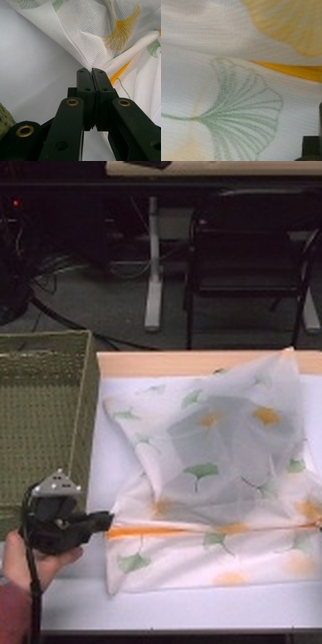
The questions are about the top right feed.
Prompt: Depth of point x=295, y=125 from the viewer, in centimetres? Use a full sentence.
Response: In camera coordinates, point x=295, y=125 has a depth of 10.4 centimetres.

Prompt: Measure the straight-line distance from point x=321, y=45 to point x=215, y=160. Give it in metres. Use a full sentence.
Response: A straight line from point x=321, y=45 to point x=215, y=160 would be 0.069 metres long.

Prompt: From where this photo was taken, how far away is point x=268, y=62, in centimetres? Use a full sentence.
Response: From the lens, point x=268, y=62 is about 10.6 centimetres away.

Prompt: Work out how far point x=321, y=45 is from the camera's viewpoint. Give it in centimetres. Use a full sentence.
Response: The distance from the camera to point x=321, y=45 is 9.4 centimetres.

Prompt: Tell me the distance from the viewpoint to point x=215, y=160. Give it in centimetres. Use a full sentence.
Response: From the viewpoint of this photo, point x=215, y=160 is 12.8 centimetres away.

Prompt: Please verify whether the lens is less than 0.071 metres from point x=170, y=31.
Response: no

